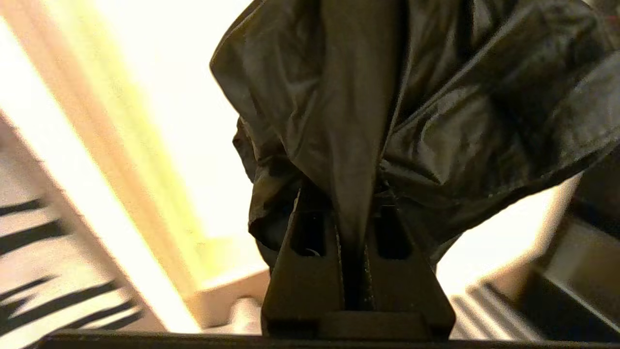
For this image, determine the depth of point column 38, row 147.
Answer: about 28.5 cm
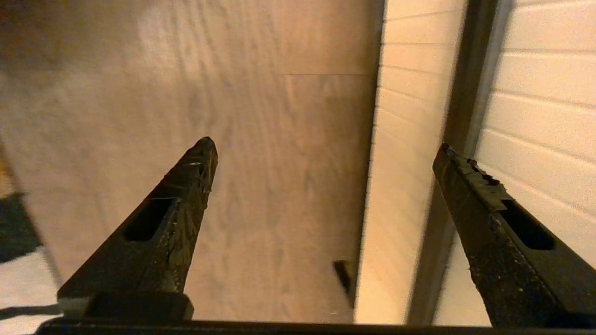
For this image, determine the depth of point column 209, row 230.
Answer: about 47.4 cm
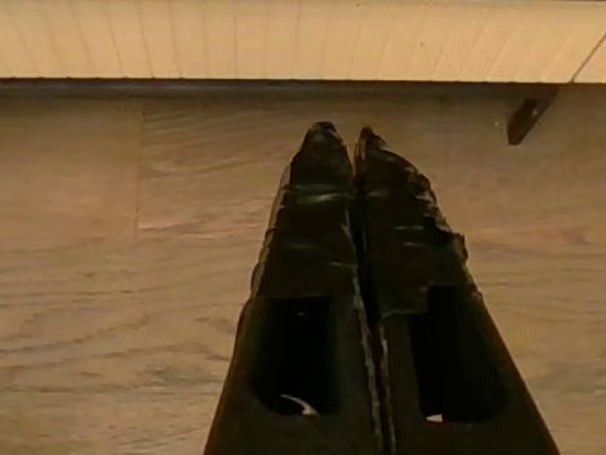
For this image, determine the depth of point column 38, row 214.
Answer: about 69.7 cm
